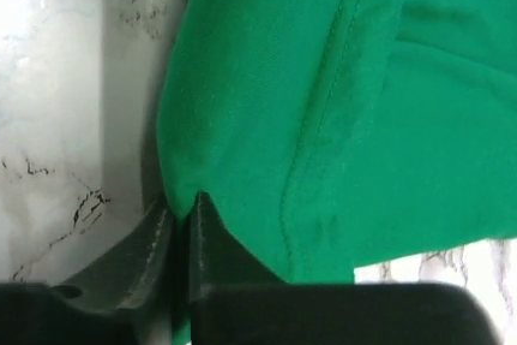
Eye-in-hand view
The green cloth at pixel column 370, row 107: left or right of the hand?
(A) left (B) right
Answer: B
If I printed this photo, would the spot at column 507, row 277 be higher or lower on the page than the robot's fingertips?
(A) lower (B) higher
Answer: A
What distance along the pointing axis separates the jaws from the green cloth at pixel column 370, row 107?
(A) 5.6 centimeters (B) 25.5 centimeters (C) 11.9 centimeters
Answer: A
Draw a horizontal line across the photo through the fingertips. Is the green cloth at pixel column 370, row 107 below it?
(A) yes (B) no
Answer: B
